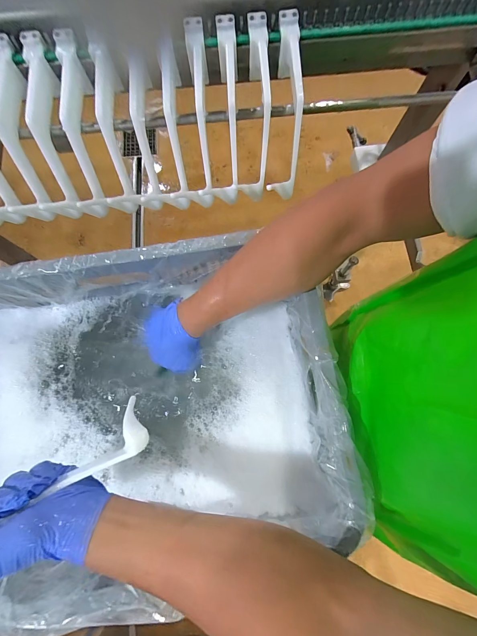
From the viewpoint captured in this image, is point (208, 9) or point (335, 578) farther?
point (208, 9)

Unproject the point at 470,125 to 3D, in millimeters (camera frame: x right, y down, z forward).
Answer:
(144, -119, 174)

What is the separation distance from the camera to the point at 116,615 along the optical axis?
0.254 metres

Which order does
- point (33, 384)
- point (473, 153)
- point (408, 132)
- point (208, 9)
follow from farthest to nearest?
point (408, 132)
point (33, 384)
point (208, 9)
point (473, 153)

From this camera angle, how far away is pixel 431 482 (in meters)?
0.198

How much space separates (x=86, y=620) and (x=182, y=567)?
4.78 inches

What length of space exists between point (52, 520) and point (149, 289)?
0.283m

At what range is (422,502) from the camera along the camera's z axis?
8.09 inches

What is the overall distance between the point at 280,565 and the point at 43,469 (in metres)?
0.235

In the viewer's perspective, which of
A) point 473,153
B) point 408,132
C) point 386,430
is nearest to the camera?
point 473,153

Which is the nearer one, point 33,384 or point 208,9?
point 208,9

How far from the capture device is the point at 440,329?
0.210 metres

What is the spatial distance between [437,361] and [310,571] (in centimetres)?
19.0

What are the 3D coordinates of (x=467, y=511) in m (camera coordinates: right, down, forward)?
(0.132, 0.111, 0.162)

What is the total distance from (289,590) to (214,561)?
59mm

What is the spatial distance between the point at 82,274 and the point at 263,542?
34.3cm

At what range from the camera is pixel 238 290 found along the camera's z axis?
12.12 inches

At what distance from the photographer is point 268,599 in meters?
0.203

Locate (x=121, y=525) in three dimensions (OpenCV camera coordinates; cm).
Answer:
(-10.1, 17.7, 24.1)

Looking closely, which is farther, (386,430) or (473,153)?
(386,430)

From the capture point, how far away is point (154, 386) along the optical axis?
0.398 m

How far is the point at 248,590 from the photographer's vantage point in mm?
207

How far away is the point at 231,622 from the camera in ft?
0.657
